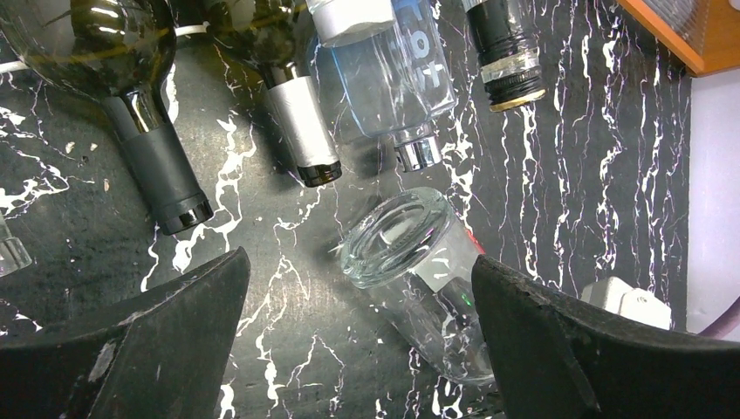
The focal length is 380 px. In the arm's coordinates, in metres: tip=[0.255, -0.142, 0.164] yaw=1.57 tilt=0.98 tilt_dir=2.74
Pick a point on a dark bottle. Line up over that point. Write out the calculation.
Dark bottle: at (96, 44)
Spot straight below the gripper: (259, 235)
Gap right in the picture ≈ -0.093 m
Gap up in the picture ≈ 0.097 m
Picture right, in the arm's axes = (cos(yaw), sin(yaw)) = (cos(1.57), sin(1.57)) = (0.001, 1.000)
Picture up, in the arm's axes = (-sin(yaw), cos(yaw)) = (-1.000, 0.001)
Move = gap right × picture right + gap up × picture up = -0.093 × (0.001, 1.000) + 0.097 × (-1.000, 0.001) = (-0.097, -0.093) m
New position = tip + move = (0.255, -0.142) + (-0.097, -0.093) = (0.158, -0.235) m
Length of the move = √((-0.097)² + (-0.093)²) = 0.134 m
Lined up already (within 0.02 m)? 0.134 ≥ 0.02, so no
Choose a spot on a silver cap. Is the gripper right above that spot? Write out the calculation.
Silver cap: at (417, 153)
Spot straight below the gripper: (259, 235)
Gap right in the picture ≈ 0.103 m
Gap up in the picture ≈ 0.061 m
Picture right, in the arm's axes = (cos(yaw), sin(yaw)) = (cos(1.57), sin(1.57)) = (0.001, 1.000)
Picture up, in the arm's axes = (-sin(yaw), cos(yaw)) = (-1.000, 0.001)
Move = gap right × picture right + gap up × picture up = 0.103 × (0.001, 1.000) + 0.061 × (-1.000, 0.001) = (-0.061, 0.103) m
New position = tip + move = (0.255, -0.142) + (-0.061, 0.103) = (0.194, -0.039) m
Length of the move = √((-0.061)² + 0.103²) = 0.120 m
Lined up (within 0.02 m)? 0.120 ≥ 0.02, so no
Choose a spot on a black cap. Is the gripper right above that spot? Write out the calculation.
Black cap: at (319, 175)
Spot straight below the gripper: (259, 235)
Gap right in the picture ≈ 0.027 m
Gap up in the picture ≈ 0.042 m
Picture right, in the arm's axes = (cos(yaw), sin(yaw)) = (cos(1.57), sin(1.57)) = (0.001, 1.000)
Picture up, in the arm's axes = (-sin(yaw), cos(yaw)) = (-1.000, 0.001)
Move = gap right × picture right + gap up × picture up = 0.027 × (0.001, 1.000) + 0.042 × (-1.000, 0.001) = (-0.042, 0.027) m
New position = tip + move = (0.255, -0.142) + (-0.042, 0.027) = (0.213, -0.115) m
Length of the move = √((-0.042)² + 0.027²) = 0.050 m
Lined up (within 0.02 m)? 0.050 ≥ 0.02, so no
